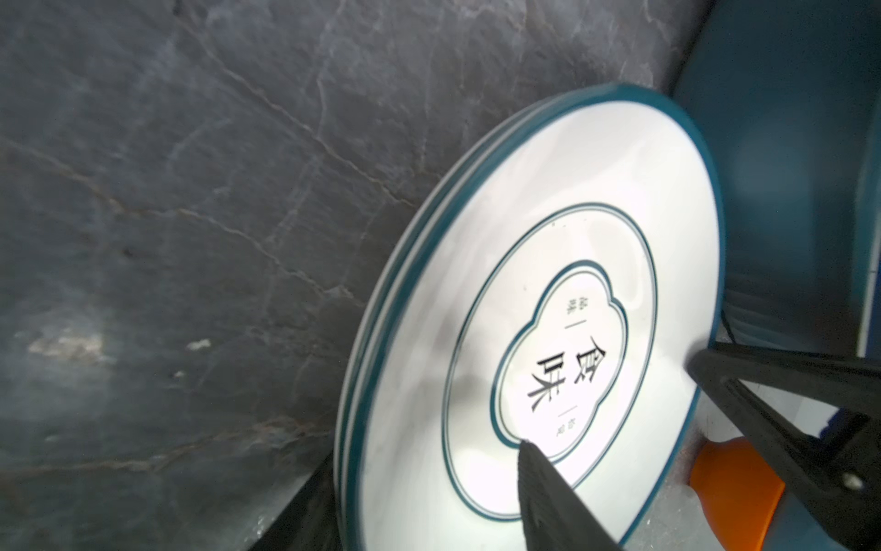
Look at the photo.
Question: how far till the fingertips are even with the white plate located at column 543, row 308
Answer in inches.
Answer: approximately 1.4 inches

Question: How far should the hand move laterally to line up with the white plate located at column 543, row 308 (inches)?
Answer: 1.6 inches right

